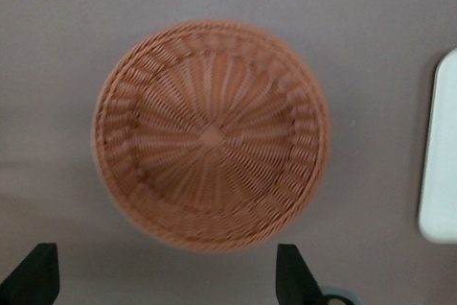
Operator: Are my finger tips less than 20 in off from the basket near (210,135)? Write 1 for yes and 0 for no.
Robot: 1
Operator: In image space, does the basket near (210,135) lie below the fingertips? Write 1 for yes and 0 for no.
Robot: 0
